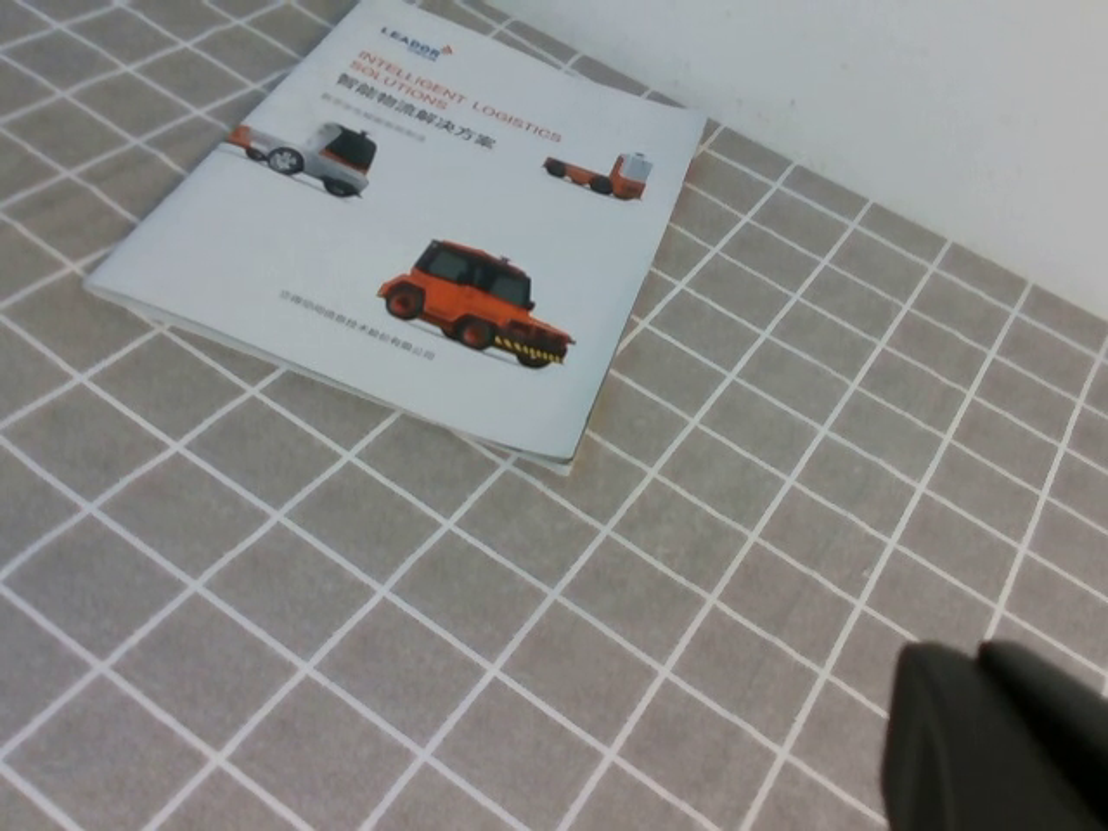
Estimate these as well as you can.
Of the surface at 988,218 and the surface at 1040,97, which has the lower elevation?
The surface at 988,218.

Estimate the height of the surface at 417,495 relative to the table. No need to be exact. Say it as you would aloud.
Zero millimetres.

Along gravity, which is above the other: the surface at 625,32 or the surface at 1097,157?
The surface at 1097,157.

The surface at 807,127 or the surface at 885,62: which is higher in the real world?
The surface at 885,62.

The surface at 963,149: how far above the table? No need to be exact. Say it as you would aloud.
Forty-eight millimetres.

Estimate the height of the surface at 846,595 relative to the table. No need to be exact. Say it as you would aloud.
Zero millimetres.

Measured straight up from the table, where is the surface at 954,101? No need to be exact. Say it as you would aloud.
Sixty-nine millimetres.

